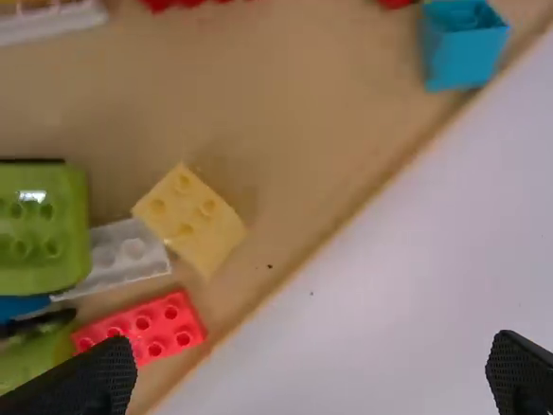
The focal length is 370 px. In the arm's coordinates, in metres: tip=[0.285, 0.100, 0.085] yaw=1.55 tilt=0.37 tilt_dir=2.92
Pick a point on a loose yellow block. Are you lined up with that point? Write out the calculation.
Loose yellow block: pixel (188, 216)
Where the gripper would land: (296, 261)
Error right in the picture ≈ -0.053 m
Error up in the picture ≈ 0.029 m
Picture right, in the arm's axes = (cos(yaw), sin(yaw)) = (cos(1.55), sin(1.55)) = (0.021, 1.000)
Picture up, in the arm's axes = (-sin(yaw), cos(yaw)) = (-1.000, 0.021)
Move = error right * picture right + error up * picture up = -0.053 * (0.021, 1.000) + 0.029 * (-1.000, 0.021) = (-0.030, -0.052) m
Target = tip + move = (0.285, 0.100) + (-0.030, -0.052) = (0.255, 0.048) m
Length of the move = sqrt((-0.030)^2 + (-0.052)^2) = 0.060 m
Lined up (within 0.02 m)? 0.060 >= 0.02, so no
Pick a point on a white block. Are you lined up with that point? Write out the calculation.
White block: pixel (128, 254)
Where the gripper would land: (296, 261)
Error right in the picture ≈ -0.089 m
Error up in the picture ≈ 0.007 m
Picture right, in the arm's axes = (cos(yaw), sin(yaw)) = (cos(1.55), sin(1.55)) = (0.021, 1.000)
Picture up, in the arm's axes = (-sin(yaw), cos(yaw)) = (-1.000, 0.021)
Move = error right * picture right + error up * picture up = -0.089 * (0.021, 1.000) + 0.007 * (-1.000, 0.021) = (-0.009, -0.089) m
Target = tip + move = (0.285, 0.100) + (-0.009, -0.089) = (0.276, 0.011) m
Length of the move = sqrt((-0.009)^2 + (-0.089)^2) = 0.089 m
Lined up (within 0.02 m)? 0.089 >= 0.02, so no
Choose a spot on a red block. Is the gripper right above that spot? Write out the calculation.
Red block: pixel (143, 328)
Where the gripper would land: (296, 261)
Error right in the picture ≈ -0.084 m
Error up in the picture ≈ -0.034 m
Picture right, in the arm's axes = (cos(yaw), sin(yaw)) = (cos(1.55), sin(1.55)) = (0.021, 1.000)
Picture up, in the arm's axes = (-sin(yaw), cos(yaw)) = (-1.000, 0.021)
Move = error right * picture right + error up * picture up = -0.084 * (0.021, 1.000) + (-0.034) * (-1.000, 0.021) = (0.032, -0.085) m
Target = tip + move = (0.285, 0.100) + (0.032, -0.085) = (0.317, 0.015) m
Length of the move = sqrt(0.032^2 + (-0.085)^2) = 0.091 m
Lined up (within 0.02 m)? 0.091 >= 0.02, so no
